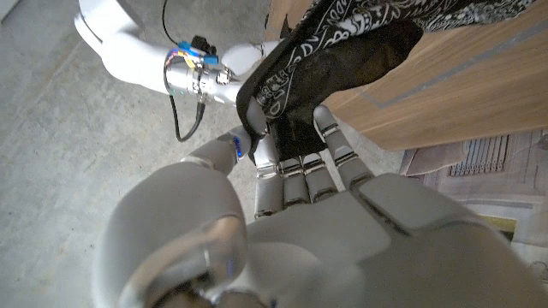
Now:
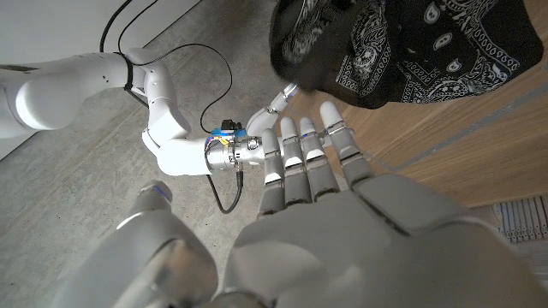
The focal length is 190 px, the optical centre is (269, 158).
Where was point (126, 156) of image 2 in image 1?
[94, 87]
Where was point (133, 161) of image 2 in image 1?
[103, 92]
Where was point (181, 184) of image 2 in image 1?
[163, 118]
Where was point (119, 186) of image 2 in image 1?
[94, 120]
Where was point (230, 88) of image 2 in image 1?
[207, 1]
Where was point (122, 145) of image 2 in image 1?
[85, 73]
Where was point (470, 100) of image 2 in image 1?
[475, 30]
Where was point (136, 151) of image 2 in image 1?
[105, 81]
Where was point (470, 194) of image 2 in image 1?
[447, 131]
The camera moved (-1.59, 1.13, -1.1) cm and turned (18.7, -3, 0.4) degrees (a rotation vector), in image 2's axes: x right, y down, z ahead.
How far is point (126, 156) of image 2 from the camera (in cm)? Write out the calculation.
Same point in image 1: (94, 87)
Lens distortion: small
With the camera's turn undone = (94, 87) rotated by (-18.7, 3, -0.4) degrees = (121, 155)
Parallax in x = 121 − 126 = -5 px, too small to triangulate
Depth ≈ 76.0 cm
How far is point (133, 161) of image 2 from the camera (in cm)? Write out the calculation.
Same point in image 1: (103, 92)
Lens distortion: small
With the camera's turn undone = (103, 92) rotated by (-18.7, 3, -0.4) degrees = (128, 159)
Parallax in x = 128 − 133 = -5 px, too small to triangulate
Depth ≈ 76.0 cm
